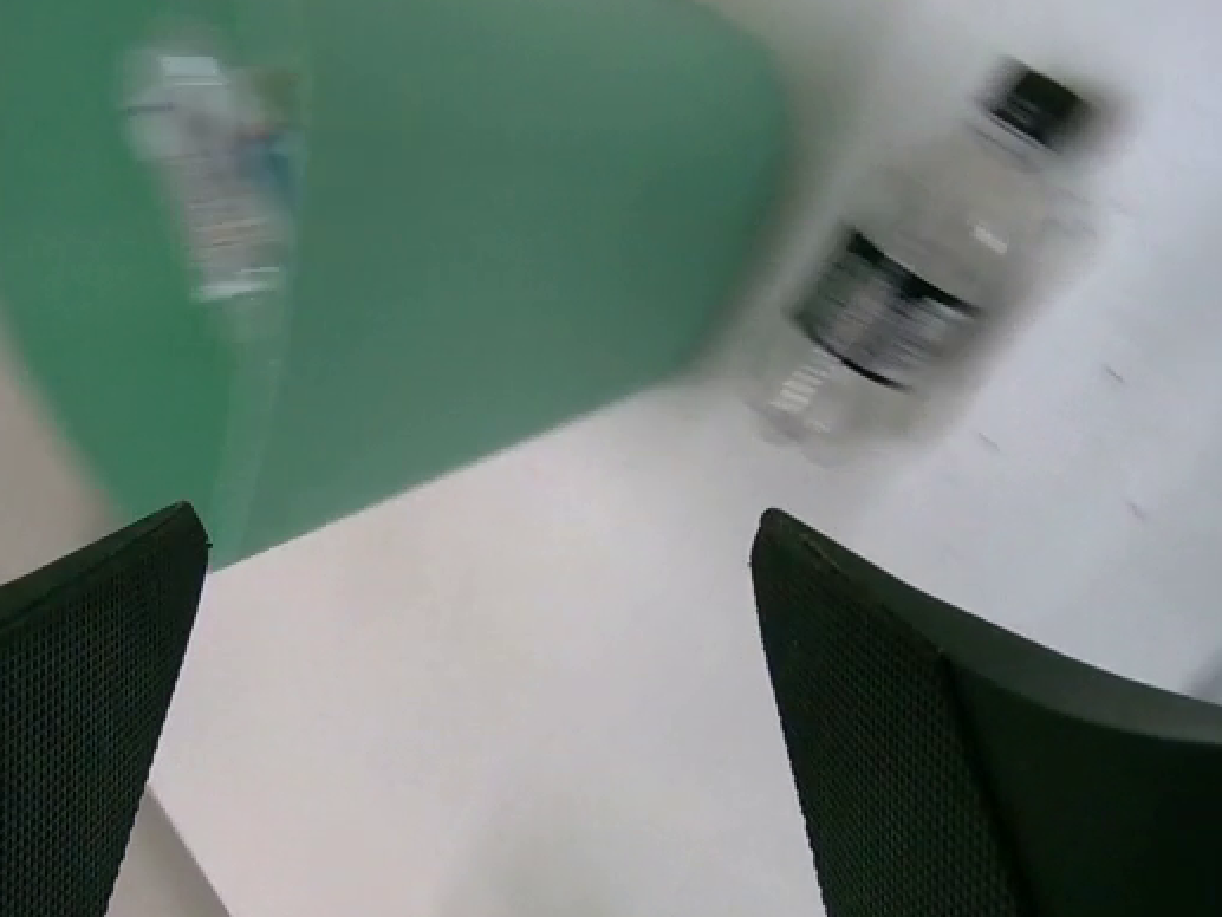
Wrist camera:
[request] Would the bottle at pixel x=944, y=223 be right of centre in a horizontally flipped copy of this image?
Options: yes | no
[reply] no
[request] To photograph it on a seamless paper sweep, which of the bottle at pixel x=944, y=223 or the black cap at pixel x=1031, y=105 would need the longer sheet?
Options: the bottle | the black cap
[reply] the bottle
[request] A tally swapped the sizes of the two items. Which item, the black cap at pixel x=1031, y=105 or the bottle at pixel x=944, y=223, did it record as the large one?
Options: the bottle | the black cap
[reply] the black cap
